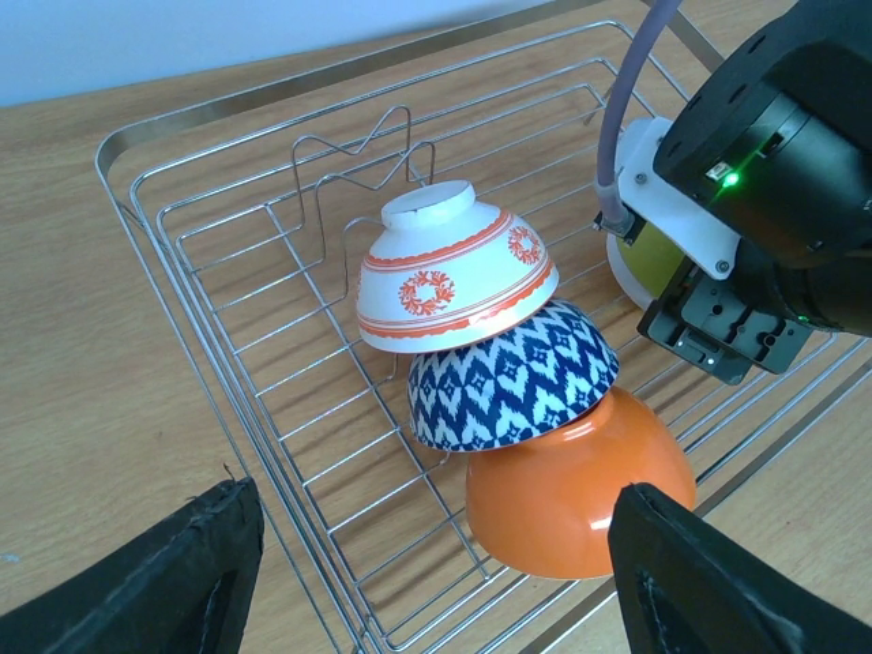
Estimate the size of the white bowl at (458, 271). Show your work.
Physical size ≈ 9.2 cm
Endpoints: (359, 287), (541, 241)
Size in the image = √((541 - 359)² + (287 - 241)²) = 188 px
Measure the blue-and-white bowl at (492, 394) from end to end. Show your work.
Physical size ≈ 10.4 cm
Endpoints: (413, 422), (605, 342)
Size in the image = √((605 - 413)² + (422 - 342)²) = 208 px
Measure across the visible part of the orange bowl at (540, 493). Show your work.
Physical size ≈ 10.4 cm
Endpoints: (480, 541), (680, 449)
Size in the image = √((680 - 480)² + (541 - 449)²) = 220 px
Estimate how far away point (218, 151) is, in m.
0.400
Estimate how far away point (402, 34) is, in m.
0.480
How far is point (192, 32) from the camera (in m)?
0.394
